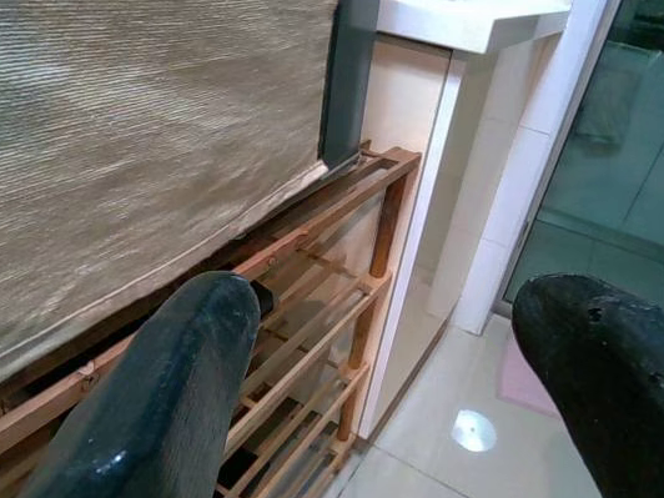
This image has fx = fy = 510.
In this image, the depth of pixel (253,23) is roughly 30 cm.
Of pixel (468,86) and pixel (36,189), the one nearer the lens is pixel (36,189).
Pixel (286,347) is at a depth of 58 cm.
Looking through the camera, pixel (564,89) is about 99 cm away.
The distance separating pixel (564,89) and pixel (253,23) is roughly 88 cm.
